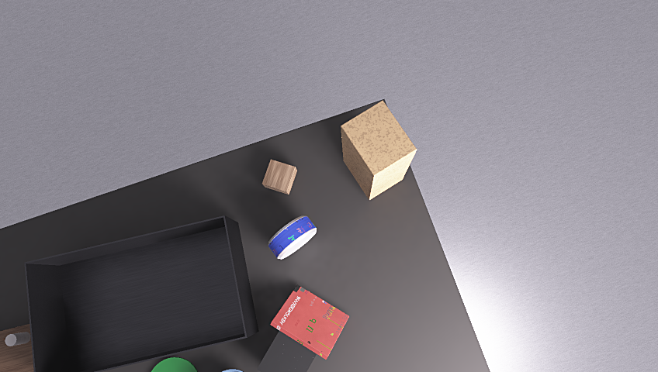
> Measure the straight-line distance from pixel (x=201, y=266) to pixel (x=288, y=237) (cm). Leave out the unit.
19.4
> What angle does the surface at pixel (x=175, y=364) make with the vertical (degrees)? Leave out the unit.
90
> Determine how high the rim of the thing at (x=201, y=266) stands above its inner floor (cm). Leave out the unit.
9.1
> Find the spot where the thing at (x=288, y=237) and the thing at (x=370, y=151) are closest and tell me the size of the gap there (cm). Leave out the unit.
10.9
